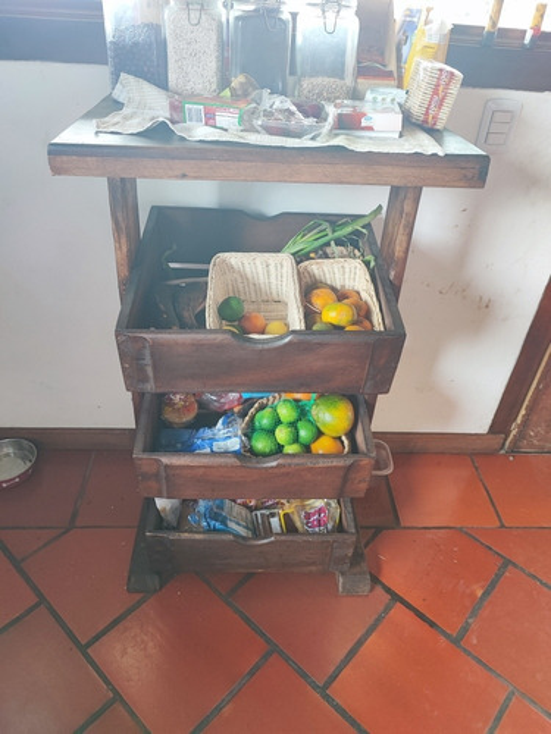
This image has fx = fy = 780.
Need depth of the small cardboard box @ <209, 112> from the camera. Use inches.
55 in.
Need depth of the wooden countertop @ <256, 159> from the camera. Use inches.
53 in.
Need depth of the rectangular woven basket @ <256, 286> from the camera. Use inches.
66 in.
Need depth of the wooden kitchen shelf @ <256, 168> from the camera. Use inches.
53 in.
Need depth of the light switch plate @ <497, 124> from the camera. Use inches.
69 in.
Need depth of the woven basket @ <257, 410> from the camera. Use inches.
71 in.
